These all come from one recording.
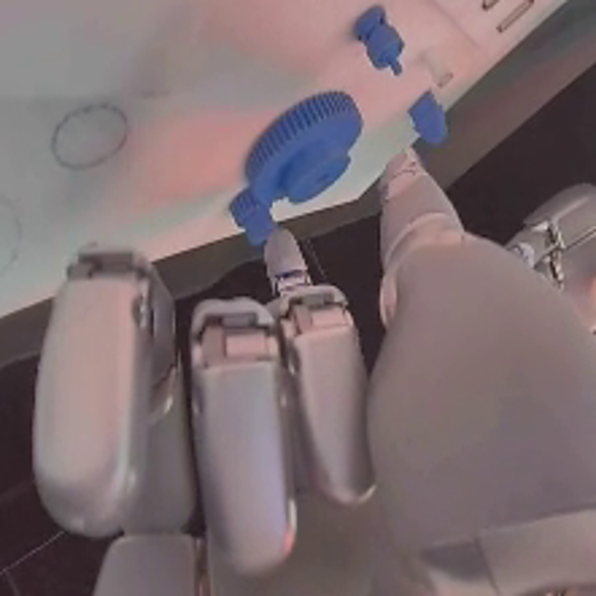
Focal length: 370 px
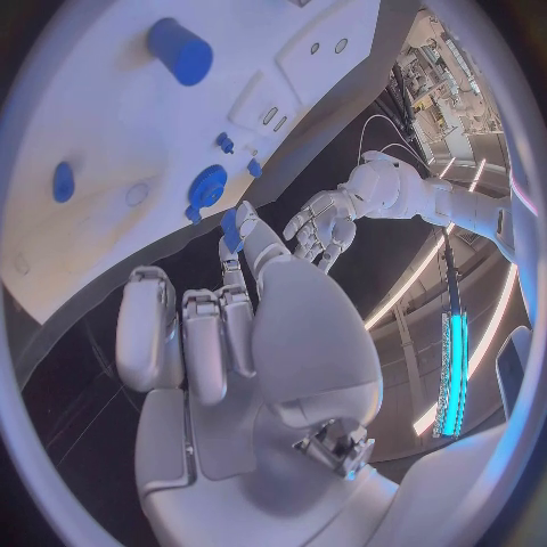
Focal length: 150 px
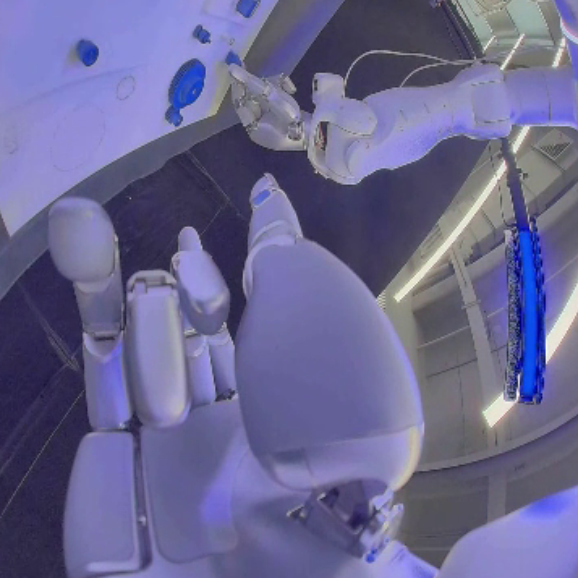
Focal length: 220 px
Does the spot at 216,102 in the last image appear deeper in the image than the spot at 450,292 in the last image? no
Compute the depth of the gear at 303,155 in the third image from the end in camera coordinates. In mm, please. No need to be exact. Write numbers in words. one hundred sixty-one millimetres
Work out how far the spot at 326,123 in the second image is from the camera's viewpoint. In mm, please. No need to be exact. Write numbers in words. three hundred twenty-two millimetres
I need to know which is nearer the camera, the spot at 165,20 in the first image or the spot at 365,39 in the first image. the spot at 165,20 in the first image
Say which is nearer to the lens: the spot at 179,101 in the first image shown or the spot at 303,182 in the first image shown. the spot at 179,101 in the first image shown
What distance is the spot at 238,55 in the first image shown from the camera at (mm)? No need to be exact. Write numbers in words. one hundred five millimetres
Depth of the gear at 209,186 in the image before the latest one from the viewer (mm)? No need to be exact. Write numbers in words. one hundred eighty-one millimetres
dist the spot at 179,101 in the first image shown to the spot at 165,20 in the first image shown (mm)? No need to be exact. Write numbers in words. thirty millimetres
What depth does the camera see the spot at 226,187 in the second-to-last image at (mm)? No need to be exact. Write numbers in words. two hundred fifty-five millimetres
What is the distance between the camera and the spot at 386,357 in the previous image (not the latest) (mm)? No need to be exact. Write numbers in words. two thousand two hundred twenty-nine millimetres
